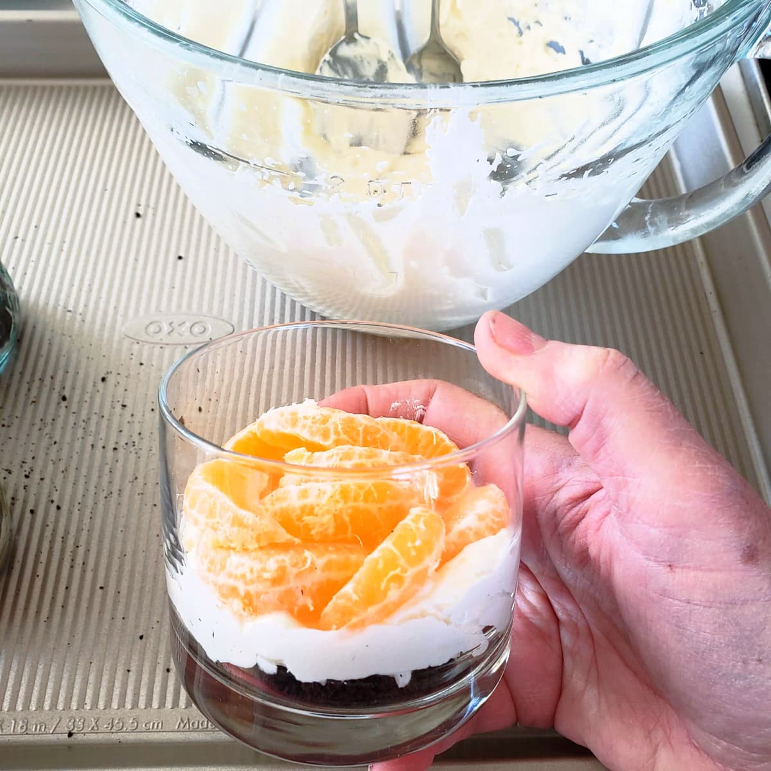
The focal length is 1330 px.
How wide is the glass dessert cup seen at 338,537, so I know how far to open the claw?
1: 8 cm
2: 5 cm
1: 8 cm
Give me the longest visible dimension of the glass cup rim seen at 331,471.
1: 15 cm
2: 8 cm
3: 27 cm
2: 8 cm
Sanity check: how long is the peeled citrus segment seen at 376,459 really?
1: 2 cm
2: 3 cm
3: 1 cm
4: 4 cm
4: 4 cm
What's the z-distance of the peeled citrus segment seen at 376,459 from the camera?
1: 65 cm
2: 31 cm
2: 31 cm
